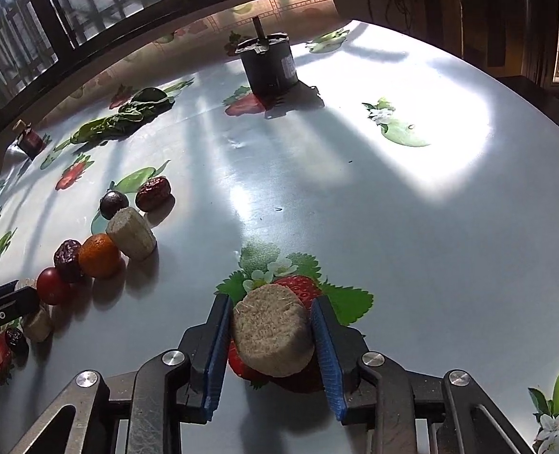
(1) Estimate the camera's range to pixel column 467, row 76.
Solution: 173 mm.
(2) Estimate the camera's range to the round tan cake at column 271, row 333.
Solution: 100 mm.
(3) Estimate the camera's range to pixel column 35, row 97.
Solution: 958 mm.
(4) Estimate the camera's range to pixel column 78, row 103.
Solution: 533 mm.
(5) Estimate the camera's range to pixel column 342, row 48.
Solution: 347 mm.
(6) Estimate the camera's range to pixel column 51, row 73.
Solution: 995 mm.
